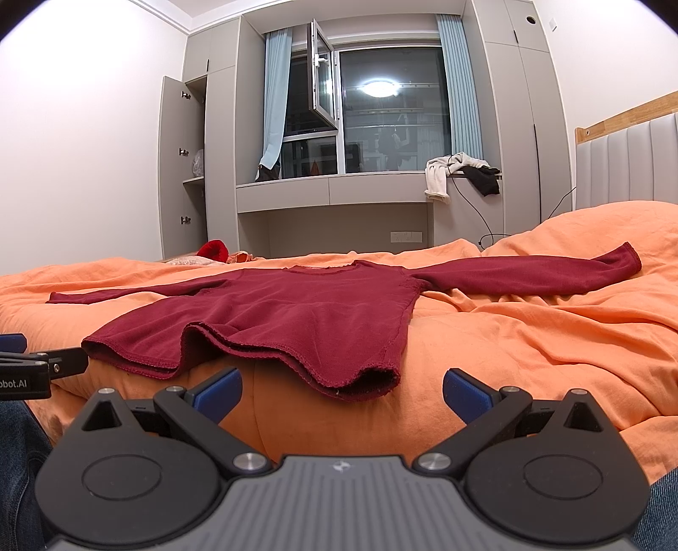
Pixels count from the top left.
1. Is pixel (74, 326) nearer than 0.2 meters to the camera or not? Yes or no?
No
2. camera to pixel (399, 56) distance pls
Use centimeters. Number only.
230.6
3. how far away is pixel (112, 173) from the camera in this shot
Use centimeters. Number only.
151.5
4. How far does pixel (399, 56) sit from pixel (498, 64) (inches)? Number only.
46.2
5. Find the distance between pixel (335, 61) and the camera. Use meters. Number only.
2.307
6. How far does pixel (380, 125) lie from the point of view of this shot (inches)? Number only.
100.7
